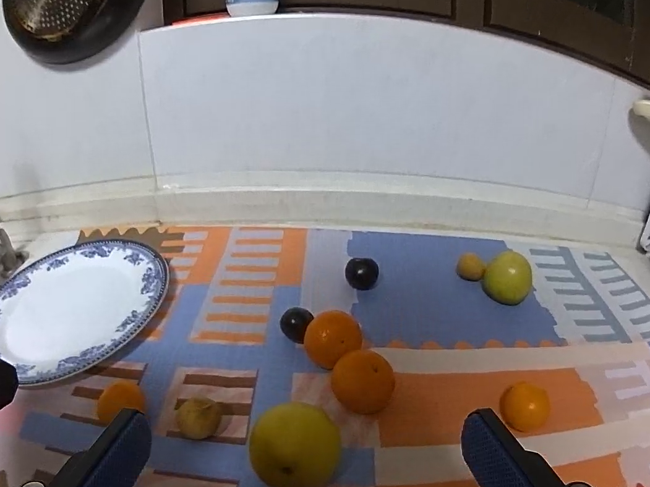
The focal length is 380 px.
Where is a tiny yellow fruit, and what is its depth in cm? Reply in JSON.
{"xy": [199, 414], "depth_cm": 21.3}
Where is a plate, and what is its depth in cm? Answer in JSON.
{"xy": [75, 305], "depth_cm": 32.6}
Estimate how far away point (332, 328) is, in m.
0.256
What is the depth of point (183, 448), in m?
0.216
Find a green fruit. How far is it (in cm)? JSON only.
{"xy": [508, 280], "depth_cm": 31.4}
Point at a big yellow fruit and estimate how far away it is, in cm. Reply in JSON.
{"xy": [295, 442], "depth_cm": 17.9}
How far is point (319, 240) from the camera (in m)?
0.415
